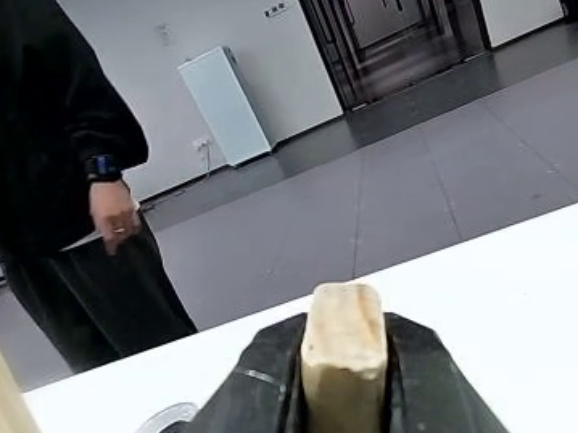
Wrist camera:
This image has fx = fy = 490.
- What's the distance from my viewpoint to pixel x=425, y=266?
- 0.389 meters.
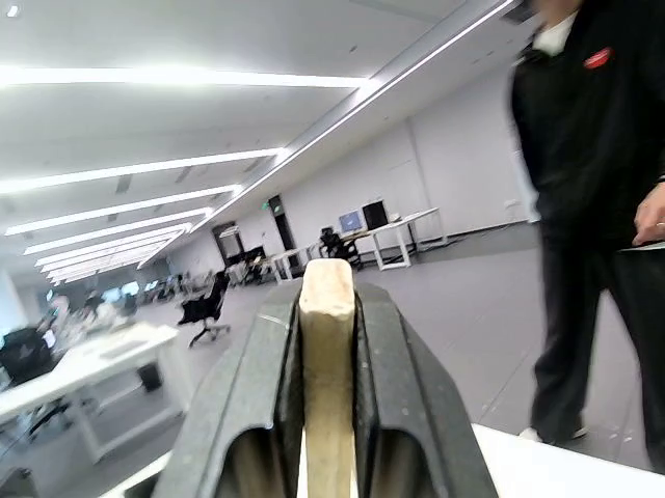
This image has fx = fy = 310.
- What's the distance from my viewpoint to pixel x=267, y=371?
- 0.061 meters.
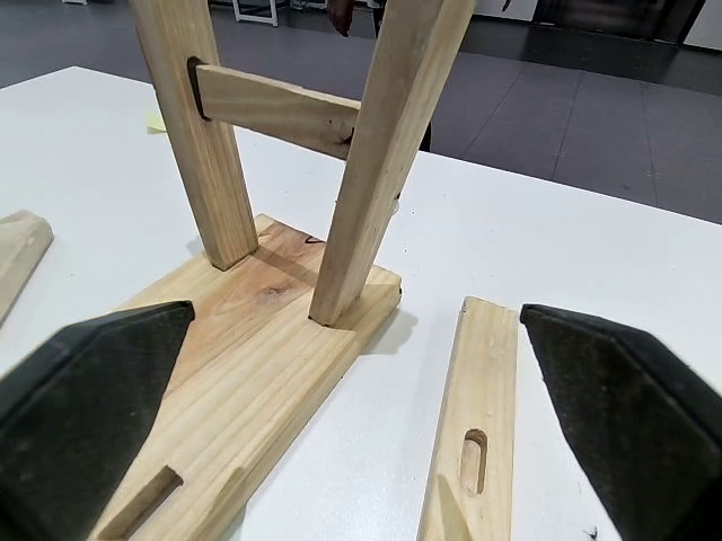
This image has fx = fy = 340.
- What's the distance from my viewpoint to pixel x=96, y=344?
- 0.063 meters.
